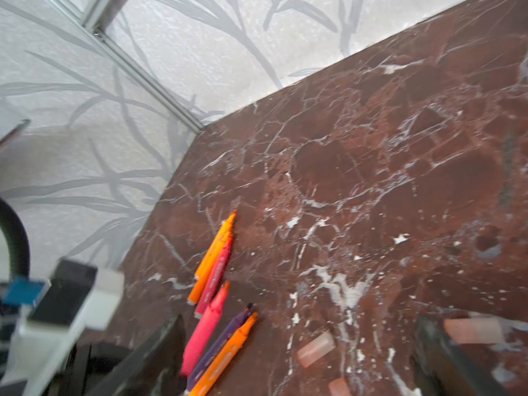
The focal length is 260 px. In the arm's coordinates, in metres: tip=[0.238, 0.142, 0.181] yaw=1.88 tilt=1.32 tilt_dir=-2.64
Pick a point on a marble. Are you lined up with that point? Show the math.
Marble: at (455, 178)
Where the gripper would land if it went straight down: (431, 392)
Gap right in the image ≈ 0.085 m
Gap up in the image ≈ 0.161 m
Image right, in the arm's axes = (cos(yaw), sin(yaw)) = (cos(1.88), sin(1.88)) = (-0.304, 0.953)
Image up, in the arm's axes = (-sin(yaw), cos(yaw)) = (-0.953, -0.304)
Move = gap right × image right + gap up × image up = 0.085 × (-0.304, 0.953) + 0.161 × (-0.953, -0.304) = (-0.179, 0.032) m
Goal = tip + move = (0.238, 0.142) + (-0.179, 0.032) = (0.059, 0.174) m
Length of the move = √((-0.179)² + 0.032²) = 0.182 m
Lined up (within 0.02 m)? 0.182 ≥ 0.02, so no
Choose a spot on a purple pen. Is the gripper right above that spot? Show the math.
Purple pen: at (239, 320)
Where the gripper would land if it went straight down: (431, 392)
Gap right in the image ≈ -0.202 m
Gap up in the image ≈ 0.083 m
Image right, in the arm's axes = (cos(yaw), sin(yaw)) = (cos(1.88), sin(1.88)) = (-0.304, 0.953)
Image up, in the arm's axes = (-sin(yaw), cos(yaw)) = (-0.953, -0.304)
Move = gap right × image right + gap up × image up = -0.202 × (-0.304, 0.953) + 0.083 × (-0.953, -0.304) = (-0.018, -0.218) m
Goal = tip + move = (0.238, 0.142) + (-0.018, -0.218) = (0.220, -0.076) m
Length of the move = √((-0.018)² + (-0.218)²) = 0.219 m
Lined up (within 0.02 m)? 0.219 ≥ 0.02, so no
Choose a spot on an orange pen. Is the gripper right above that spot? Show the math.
Orange pen: at (200, 391)
Where the gripper would land if it went straight down: (431, 392)
Gap right in the image ≈ -0.252 m
Gap up in the image ≈ 0.021 m
Image right, in the arm's axes = (cos(yaw), sin(yaw)) = (cos(1.88), sin(1.88)) = (-0.304, 0.953)
Image up, in the arm's axes = (-sin(yaw), cos(yaw)) = (-0.953, -0.304)
Move = gap right × image right + gap up × image up = -0.252 × (-0.304, 0.953) + 0.021 × (-0.953, -0.304) = (0.057, -0.247) m
Goal = tip + move = (0.238, 0.142) + (0.057, -0.247) = (0.295, -0.105) m
Length of the move = √(0.057² + (-0.247)²) = 0.253 m
Lined up (within 0.02 m)? 0.253 ≥ 0.02, so no
